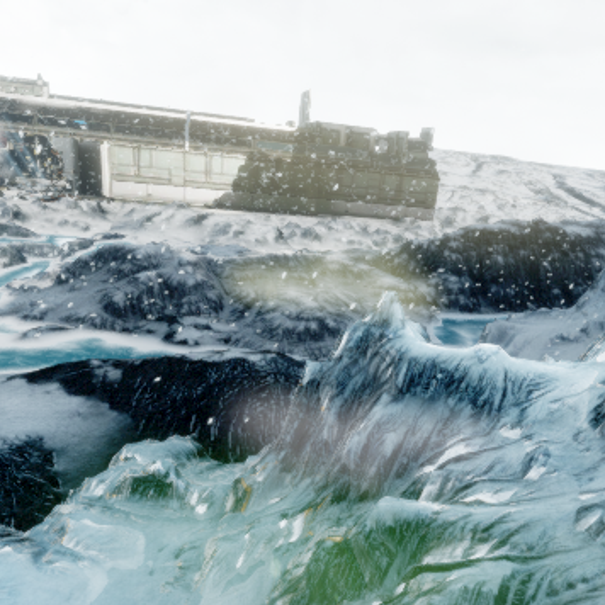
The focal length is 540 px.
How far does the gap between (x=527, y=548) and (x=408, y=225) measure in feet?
100

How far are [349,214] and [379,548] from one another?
2982cm

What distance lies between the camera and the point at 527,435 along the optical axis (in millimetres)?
3367

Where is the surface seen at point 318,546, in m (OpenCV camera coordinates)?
(0.11, 1.53, 3.29)

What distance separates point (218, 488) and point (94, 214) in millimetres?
23767

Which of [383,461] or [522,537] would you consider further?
[383,461]

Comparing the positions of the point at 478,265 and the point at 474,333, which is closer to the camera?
the point at 474,333

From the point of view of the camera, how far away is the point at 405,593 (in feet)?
8.85

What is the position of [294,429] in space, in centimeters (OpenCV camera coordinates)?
(-6, 117, 491)

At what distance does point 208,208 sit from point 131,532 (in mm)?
26660

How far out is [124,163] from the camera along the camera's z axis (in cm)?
2964

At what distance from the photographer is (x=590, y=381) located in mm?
3470

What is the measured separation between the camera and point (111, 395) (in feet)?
29.7

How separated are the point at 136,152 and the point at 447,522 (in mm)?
29551

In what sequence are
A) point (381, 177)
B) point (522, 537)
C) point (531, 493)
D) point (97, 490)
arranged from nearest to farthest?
point (522, 537) → point (531, 493) → point (97, 490) → point (381, 177)

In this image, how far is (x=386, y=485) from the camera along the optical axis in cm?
373

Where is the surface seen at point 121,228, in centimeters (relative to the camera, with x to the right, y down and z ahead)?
(-823, -329, 2630)

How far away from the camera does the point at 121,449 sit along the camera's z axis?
7.45m

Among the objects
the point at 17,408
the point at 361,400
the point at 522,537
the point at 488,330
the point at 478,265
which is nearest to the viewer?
the point at 522,537

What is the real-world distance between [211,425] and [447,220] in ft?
95.0

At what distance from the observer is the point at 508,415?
3.63 m

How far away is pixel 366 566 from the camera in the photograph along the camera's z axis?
2.97m

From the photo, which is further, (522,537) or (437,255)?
(437,255)
